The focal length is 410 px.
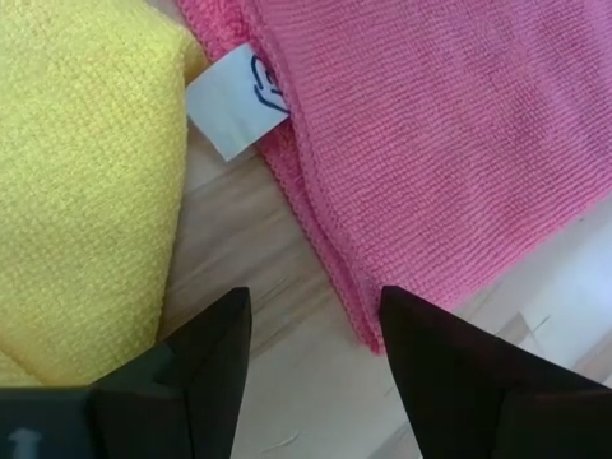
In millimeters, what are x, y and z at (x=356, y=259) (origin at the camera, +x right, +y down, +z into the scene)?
(13, 8, 112)

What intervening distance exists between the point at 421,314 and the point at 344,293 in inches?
1.23

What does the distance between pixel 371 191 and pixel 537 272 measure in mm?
74

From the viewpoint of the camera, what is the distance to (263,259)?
11.0cm

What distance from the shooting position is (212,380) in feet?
0.222

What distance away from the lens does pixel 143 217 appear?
0.270ft

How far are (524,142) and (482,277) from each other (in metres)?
0.049

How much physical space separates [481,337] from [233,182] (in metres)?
0.068

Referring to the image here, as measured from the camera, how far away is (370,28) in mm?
122

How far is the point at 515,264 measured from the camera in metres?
0.145

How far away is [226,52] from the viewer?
0.346 feet

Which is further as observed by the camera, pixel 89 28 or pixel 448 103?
pixel 448 103

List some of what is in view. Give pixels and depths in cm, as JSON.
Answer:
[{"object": "white tag", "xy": [239, 105], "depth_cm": 9.6}]

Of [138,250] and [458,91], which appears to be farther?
[458,91]

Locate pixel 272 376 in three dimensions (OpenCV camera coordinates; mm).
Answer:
(-9, 39, 108)

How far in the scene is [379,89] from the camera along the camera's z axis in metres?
0.121

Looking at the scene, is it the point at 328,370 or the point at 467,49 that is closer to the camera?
the point at 328,370

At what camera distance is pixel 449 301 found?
123 millimetres
